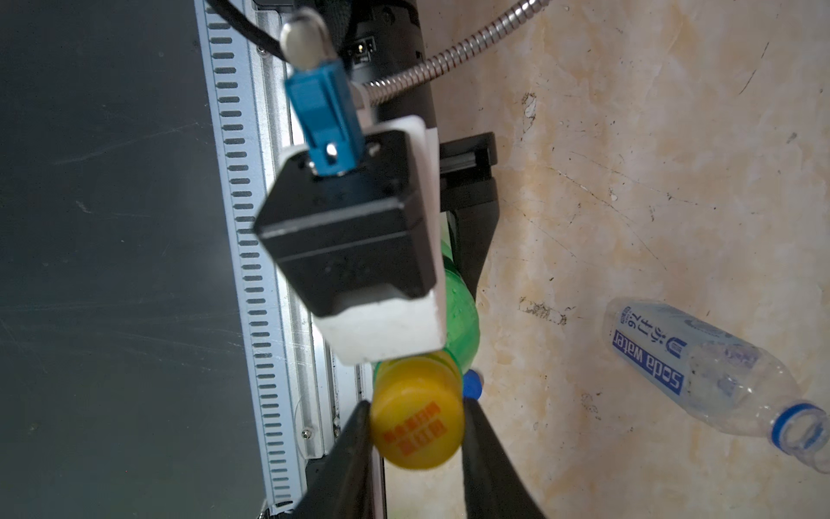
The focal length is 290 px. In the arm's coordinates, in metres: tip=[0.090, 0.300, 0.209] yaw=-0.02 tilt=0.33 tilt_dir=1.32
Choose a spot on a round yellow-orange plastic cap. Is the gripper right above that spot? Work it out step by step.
Round yellow-orange plastic cap: pixel (416, 415)
Where the gripper would land: (419, 421)
Offset right in the image ≈ -0.002 m
Offset up in the image ≈ 0.011 m
Image right, in the arm's axes = (cos(yaw), sin(yaw)) = (cos(-0.02), sin(-0.02)) = (1.000, -0.020)
Image up, in the arm's axes = (-sin(yaw), cos(yaw)) = (0.020, 1.000)
Move = offset right × image right + offset up × image up = -0.002 × (1.000, -0.020) + 0.011 × (0.020, 1.000) = (-0.002, 0.011) m
Target = tip + move = (0.090, 0.300) + (-0.002, 0.011) = (0.088, 0.311) m
Distance to move = √((-0.002)² + 0.011²) = 0.011 m
Lined up (within 0.02 m)? 0.011 < 0.02, so yes
